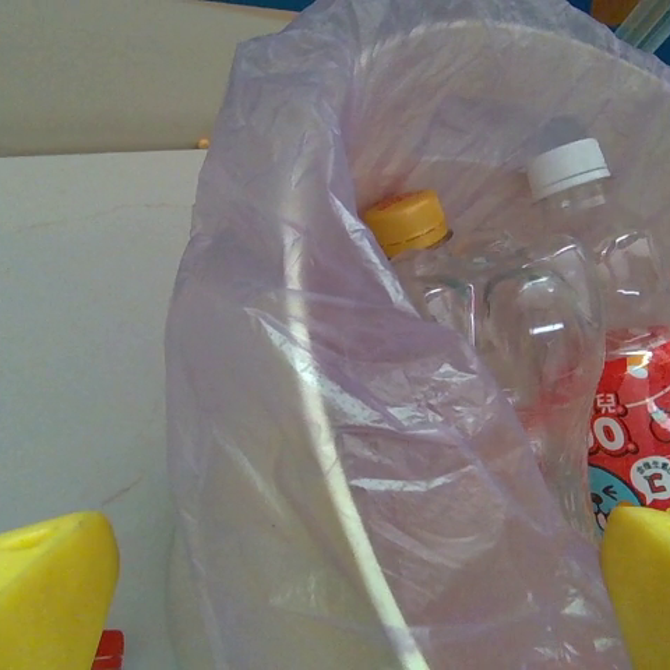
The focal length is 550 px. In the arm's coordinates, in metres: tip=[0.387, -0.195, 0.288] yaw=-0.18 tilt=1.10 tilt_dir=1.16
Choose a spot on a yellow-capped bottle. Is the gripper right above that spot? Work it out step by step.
Yellow-capped bottle: at (406, 222)
Going straight down, the gripper lands at: (162, 659)
Error right in the image ≈ 0.037 m
Error up in the image ≈ 0.125 m
Image right, in the arm's axes = (cos(yaw), sin(yaw)) = (cos(-0.18), sin(-0.18)) = (0.984, -0.179)
Image up, in the arm's axes = (-sin(yaw), cos(yaw)) = (0.179, 0.984)
Move = error right · image right + error up · image up = 0.037 · (0.984, -0.179) + 0.125 · (0.179, 0.984) = (0.059, 0.116) m
Target = tip + move = (0.387, -0.195) + (0.059, 0.116) = (0.446, -0.079) m
Length of the move = √(0.059² + 0.116²) = 0.130 m
Lined up (within 0.02 m)? 0.130 ≥ 0.02, so no
